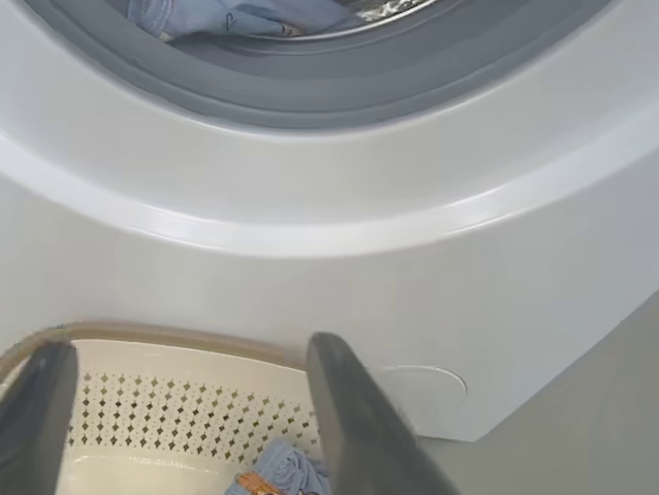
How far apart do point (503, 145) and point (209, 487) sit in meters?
0.33

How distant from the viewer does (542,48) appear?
29.1 cm

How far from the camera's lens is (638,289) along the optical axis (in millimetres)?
409

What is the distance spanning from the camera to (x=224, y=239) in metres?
0.34

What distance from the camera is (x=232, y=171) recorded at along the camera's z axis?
1.054ft

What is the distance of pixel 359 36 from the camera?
316 millimetres

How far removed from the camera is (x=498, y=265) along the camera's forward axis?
0.38 meters

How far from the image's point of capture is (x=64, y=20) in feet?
0.80

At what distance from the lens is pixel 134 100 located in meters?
0.28

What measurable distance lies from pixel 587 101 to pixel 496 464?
37.3 centimetres

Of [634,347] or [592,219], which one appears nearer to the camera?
[592,219]

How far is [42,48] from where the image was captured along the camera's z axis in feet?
0.83

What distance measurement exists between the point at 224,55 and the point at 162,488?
33.7 centimetres

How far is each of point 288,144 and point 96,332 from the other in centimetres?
18.4

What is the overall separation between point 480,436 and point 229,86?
0.42m

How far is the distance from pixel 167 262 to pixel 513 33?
21.8 cm

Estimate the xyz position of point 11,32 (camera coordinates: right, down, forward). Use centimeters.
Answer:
(-14.4, -9.9, 24.4)

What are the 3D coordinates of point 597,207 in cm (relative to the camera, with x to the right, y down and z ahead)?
(14.1, -2.2, 34.8)

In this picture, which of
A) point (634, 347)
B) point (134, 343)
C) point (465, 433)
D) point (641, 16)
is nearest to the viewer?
point (641, 16)

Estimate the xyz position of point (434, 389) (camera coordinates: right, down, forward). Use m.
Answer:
(0.081, 0.114, 0.492)

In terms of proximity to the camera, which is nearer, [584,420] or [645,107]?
[645,107]

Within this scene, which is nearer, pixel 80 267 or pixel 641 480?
pixel 80 267

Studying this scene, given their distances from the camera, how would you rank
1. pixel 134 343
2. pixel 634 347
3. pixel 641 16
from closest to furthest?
pixel 641 16
pixel 134 343
pixel 634 347
